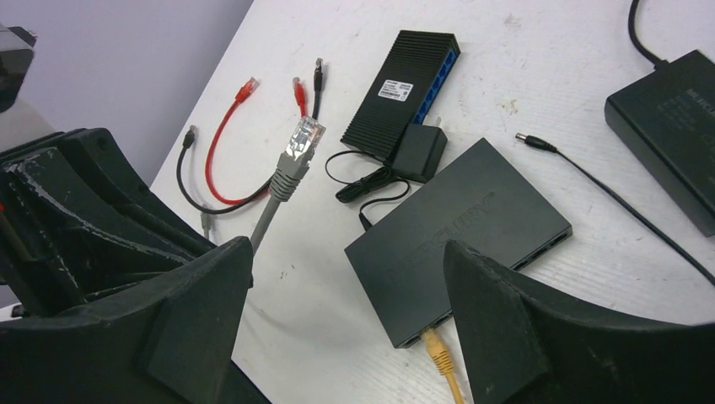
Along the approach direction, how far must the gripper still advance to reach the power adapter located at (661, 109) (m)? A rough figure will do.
Approximately 0.11 metres
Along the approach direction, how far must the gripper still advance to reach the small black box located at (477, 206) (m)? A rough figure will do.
Approximately 0.10 metres
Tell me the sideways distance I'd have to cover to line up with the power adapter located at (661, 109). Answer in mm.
Right 202 millimetres
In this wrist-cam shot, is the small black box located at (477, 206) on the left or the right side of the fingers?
Right
